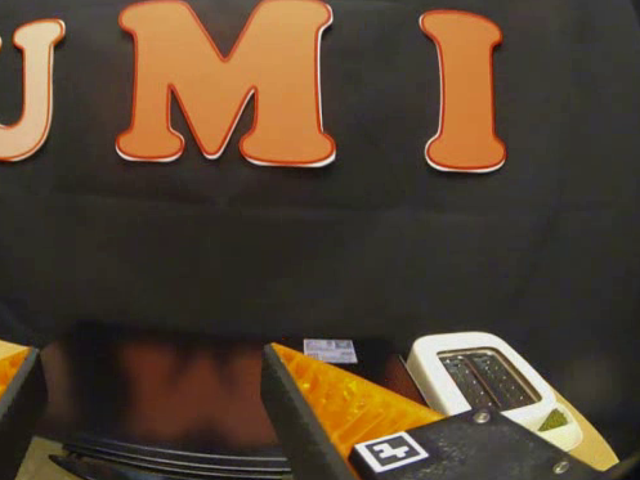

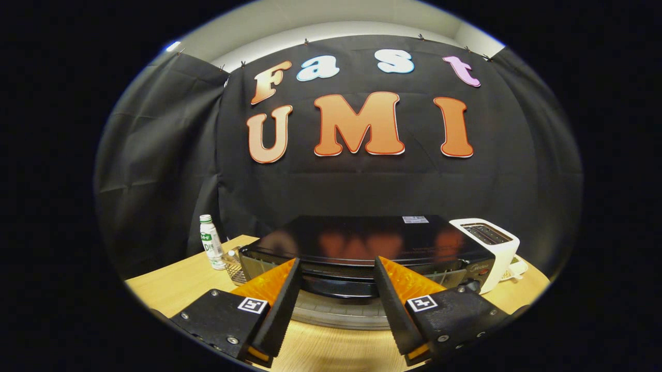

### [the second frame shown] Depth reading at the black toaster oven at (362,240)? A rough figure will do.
219 mm

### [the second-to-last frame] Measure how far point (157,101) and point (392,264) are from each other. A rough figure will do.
480 mm

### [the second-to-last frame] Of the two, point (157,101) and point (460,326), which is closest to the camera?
point (157,101)

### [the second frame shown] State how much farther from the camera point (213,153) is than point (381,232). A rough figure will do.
537 mm

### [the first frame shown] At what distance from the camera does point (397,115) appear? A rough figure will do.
633 mm

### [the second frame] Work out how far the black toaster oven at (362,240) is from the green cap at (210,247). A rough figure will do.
420 mm

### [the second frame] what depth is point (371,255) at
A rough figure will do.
176 mm

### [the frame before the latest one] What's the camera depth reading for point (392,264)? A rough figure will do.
682 mm

